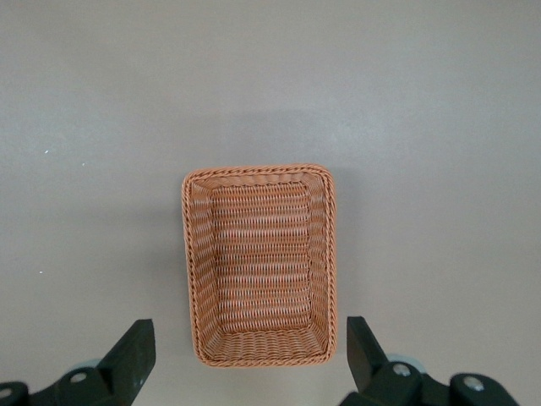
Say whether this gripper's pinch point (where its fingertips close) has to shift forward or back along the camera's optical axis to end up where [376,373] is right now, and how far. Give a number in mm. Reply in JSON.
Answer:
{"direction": "back", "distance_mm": 54}

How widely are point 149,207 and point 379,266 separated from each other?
0.427 metres

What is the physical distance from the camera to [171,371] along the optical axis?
2.042ft

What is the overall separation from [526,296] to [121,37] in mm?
846

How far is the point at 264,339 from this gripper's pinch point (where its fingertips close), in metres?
0.467

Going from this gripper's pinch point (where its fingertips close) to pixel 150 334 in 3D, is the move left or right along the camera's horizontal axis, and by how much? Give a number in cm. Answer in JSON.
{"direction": "left", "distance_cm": 4.4}

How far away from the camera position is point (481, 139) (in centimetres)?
55.3

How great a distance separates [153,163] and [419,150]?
0.465 metres

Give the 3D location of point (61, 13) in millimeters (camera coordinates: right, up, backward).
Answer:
(-360, 324, -552)

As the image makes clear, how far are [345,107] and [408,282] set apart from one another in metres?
0.331

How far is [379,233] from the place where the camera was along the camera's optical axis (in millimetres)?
580

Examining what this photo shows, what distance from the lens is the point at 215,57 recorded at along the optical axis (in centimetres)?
55.2

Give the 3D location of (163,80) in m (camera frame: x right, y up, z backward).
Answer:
(-0.188, 0.213, -0.560)

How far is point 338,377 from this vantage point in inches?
24.09

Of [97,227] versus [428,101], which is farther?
[97,227]

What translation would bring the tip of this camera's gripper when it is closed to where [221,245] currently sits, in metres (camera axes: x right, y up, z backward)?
(-0.080, -0.014, -0.424)

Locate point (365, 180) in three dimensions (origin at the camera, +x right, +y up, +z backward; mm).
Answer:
(162, 41, -569)

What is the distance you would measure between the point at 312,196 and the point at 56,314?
20.95 inches

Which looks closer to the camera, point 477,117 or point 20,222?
point 477,117

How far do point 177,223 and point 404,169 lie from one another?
1.353ft

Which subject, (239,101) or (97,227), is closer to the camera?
(239,101)

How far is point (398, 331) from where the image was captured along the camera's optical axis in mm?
600

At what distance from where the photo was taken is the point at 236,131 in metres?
0.567

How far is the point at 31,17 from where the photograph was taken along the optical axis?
1.820 feet

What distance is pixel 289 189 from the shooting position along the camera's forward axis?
0.571 m
